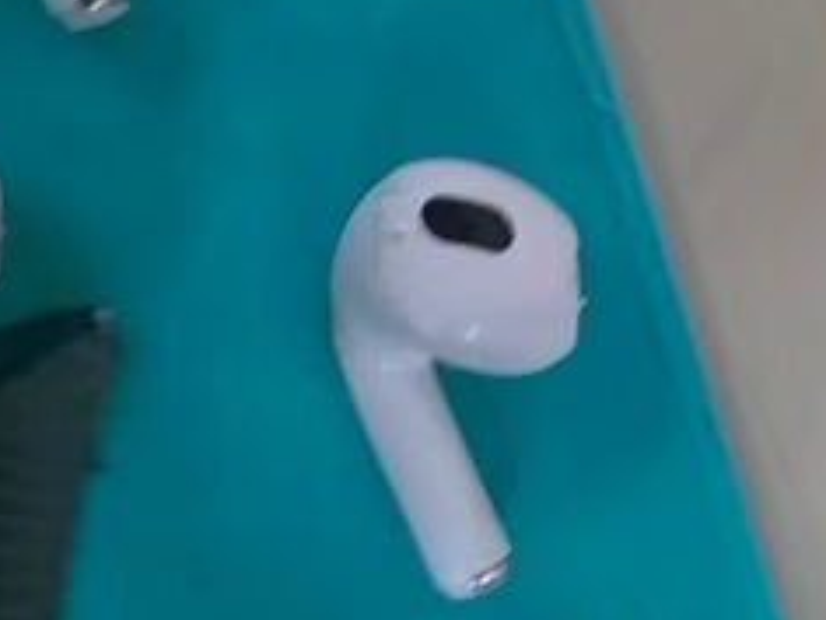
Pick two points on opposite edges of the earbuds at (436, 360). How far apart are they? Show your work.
Actual size ≈ 3.0 cm
Edge pixels: (395, 500), (494, 168)
Apparent size = √((494 - 395)² + (500 - 168)²) = 346 px
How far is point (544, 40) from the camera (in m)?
0.125
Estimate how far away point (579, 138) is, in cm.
12.6
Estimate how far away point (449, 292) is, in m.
0.107
